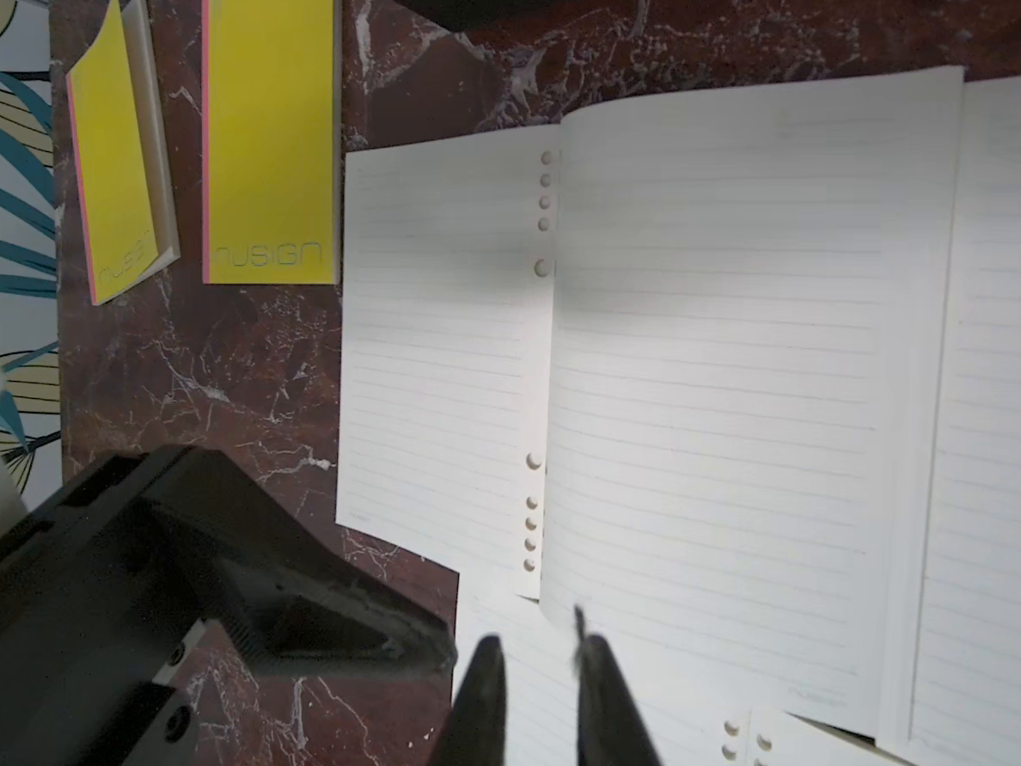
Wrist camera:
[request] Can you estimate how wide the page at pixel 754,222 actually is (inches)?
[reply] 5.8 in
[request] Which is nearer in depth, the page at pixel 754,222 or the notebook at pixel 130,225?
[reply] The page
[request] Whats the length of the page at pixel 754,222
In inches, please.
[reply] 8.6 in
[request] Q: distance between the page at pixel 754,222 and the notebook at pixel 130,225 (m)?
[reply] 0.507 m
